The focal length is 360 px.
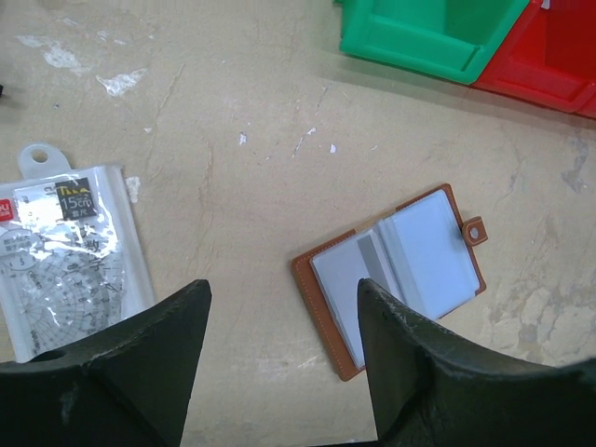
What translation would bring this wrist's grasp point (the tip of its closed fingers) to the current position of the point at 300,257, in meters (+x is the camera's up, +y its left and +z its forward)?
(0.002, -0.006, 0.119)

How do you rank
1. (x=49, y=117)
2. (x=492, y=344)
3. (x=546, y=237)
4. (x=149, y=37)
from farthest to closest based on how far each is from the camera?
(x=546, y=237), (x=492, y=344), (x=149, y=37), (x=49, y=117)

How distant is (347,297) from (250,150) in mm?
132

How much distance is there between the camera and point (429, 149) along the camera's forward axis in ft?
1.038

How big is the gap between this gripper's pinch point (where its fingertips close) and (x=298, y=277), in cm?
11.9

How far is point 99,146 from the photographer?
0.234m

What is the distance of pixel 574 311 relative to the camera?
0.366 meters

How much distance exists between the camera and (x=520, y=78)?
0.303 m

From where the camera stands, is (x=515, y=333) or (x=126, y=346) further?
(x=515, y=333)

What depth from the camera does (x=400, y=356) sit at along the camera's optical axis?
88mm

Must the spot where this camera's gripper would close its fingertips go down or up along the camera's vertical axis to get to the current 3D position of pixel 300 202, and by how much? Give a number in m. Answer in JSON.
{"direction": "up", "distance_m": 0.043}

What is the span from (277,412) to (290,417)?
12mm

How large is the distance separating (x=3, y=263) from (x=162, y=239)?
0.089 m

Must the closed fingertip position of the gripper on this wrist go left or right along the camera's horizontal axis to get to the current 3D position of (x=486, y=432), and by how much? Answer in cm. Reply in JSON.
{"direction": "right", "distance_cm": 3.6}

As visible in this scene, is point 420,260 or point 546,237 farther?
point 546,237

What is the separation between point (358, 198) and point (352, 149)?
40mm

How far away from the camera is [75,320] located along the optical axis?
22.3 centimetres

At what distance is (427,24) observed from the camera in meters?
0.313

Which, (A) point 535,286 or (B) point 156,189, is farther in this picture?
(A) point 535,286

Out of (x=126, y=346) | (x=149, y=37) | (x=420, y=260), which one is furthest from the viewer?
(x=420, y=260)

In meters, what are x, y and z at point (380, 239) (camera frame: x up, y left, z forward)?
(-0.010, -0.062, 0.288)

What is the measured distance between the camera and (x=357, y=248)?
27.9 centimetres

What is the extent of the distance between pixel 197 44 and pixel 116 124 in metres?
0.081

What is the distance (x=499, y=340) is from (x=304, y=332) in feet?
0.632

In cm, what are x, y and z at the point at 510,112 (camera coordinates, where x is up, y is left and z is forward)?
(11.1, -20.2, 34.8)

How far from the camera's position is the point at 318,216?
0.281m

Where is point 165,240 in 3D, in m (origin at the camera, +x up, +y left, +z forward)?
(-0.010, 0.093, 0.246)
